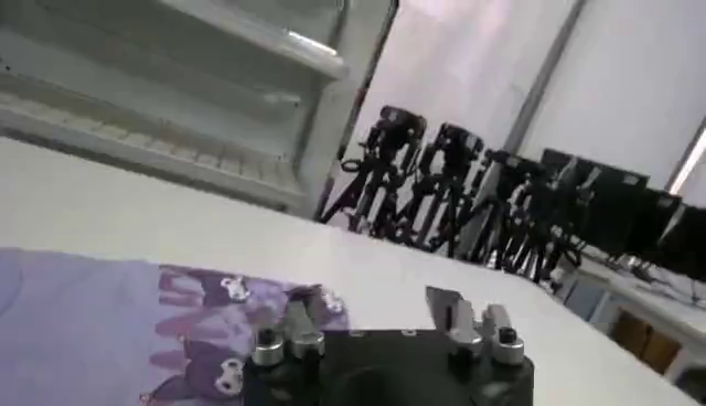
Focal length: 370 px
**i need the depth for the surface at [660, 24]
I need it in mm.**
1925

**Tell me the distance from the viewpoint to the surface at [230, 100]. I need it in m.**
1.204

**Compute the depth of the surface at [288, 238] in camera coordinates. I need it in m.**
0.507

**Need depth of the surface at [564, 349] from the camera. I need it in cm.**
51.5

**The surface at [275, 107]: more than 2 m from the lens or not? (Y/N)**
N

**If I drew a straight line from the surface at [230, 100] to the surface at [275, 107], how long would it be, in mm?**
148

